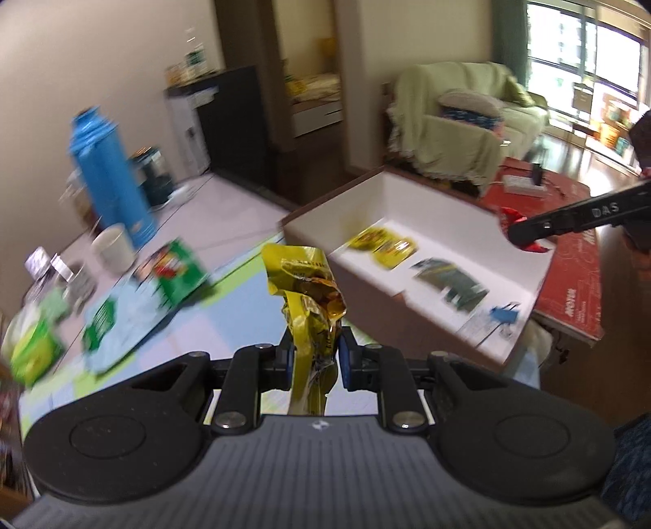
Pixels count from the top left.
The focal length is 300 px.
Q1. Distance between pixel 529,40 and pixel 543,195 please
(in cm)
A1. about 373 centimetres

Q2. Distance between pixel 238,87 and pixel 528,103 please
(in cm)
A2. about 345 centimetres

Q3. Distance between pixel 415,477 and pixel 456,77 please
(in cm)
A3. about 274 centimetres

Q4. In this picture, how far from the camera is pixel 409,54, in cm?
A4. about 191 centimetres

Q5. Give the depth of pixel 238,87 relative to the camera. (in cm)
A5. about 97 centimetres

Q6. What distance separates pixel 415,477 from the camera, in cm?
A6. about 4 centimetres

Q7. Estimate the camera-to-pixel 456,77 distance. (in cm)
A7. about 200 centimetres

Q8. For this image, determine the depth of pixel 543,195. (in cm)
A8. about 78 centimetres

